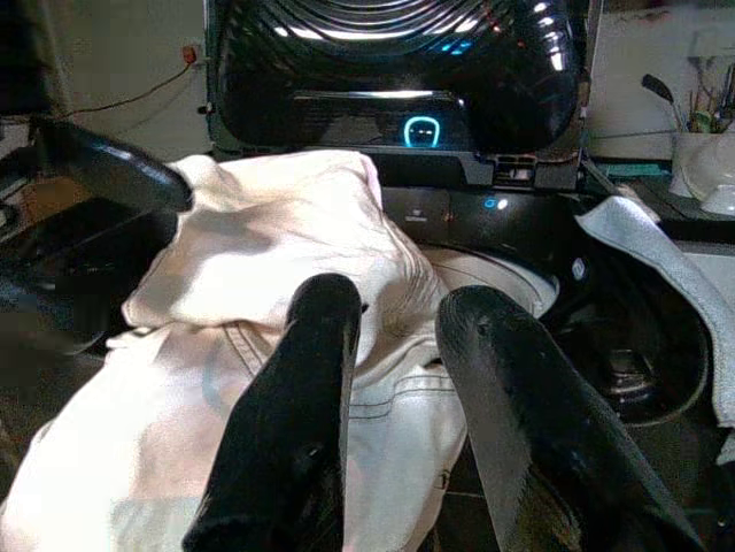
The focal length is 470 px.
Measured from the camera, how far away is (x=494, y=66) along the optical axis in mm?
513

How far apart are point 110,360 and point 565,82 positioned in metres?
0.502

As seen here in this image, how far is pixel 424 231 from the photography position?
2.081 feet

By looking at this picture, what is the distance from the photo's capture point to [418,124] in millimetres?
578

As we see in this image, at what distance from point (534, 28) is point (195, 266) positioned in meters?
0.424

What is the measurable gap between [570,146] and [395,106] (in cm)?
21.2

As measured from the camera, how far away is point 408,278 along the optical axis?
0.280 m

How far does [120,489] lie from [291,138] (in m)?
0.506

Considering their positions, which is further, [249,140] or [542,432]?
[249,140]

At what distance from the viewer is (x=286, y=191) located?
36.5cm

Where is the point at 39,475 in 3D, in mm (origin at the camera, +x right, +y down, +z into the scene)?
(-172, 107, 244)

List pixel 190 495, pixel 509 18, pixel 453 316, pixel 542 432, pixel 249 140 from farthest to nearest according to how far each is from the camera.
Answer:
1. pixel 249 140
2. pixel 509 18
3. pixel 190 495
4. pixel 453 316
5. pixel 542 432

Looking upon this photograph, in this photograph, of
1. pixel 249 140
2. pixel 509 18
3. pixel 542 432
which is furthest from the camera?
pixel 249 140

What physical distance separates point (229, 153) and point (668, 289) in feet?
1.889

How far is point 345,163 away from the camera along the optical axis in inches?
14.87

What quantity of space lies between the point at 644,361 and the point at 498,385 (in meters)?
0.264

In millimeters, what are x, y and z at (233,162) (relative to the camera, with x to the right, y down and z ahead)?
(-114, -91, 396)

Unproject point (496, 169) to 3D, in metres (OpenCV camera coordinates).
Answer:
(0.159, -0.124, 0.575)

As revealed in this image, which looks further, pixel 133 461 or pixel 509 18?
pixel 509 18

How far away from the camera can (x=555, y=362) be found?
0.070 metres

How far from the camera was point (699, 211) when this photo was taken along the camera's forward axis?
0.813m

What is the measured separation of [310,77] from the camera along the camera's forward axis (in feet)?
1.886
